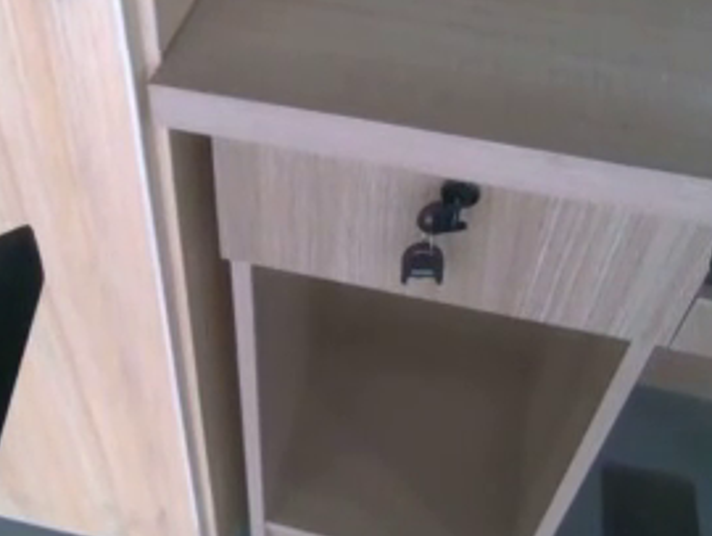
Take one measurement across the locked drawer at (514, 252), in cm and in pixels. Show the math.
Actual size ≈ 28.7 cm
Edges: (216, 195), (698, 288)
Apparent size = √((698 - 216)² + (288 - 195)²) = 491 px
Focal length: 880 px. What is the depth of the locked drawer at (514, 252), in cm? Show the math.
Distance from the camera = focal length × actual size / apparent size = 880 × 28.7 / 491 = 51.4 cm
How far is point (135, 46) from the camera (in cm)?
46.0
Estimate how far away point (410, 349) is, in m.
1.063
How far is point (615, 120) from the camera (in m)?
0.456
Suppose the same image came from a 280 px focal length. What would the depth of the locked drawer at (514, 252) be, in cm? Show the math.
Distance from the camera = focal length × actual size / apparent size = 280 × 28.7 / 491 = 16.4 cm
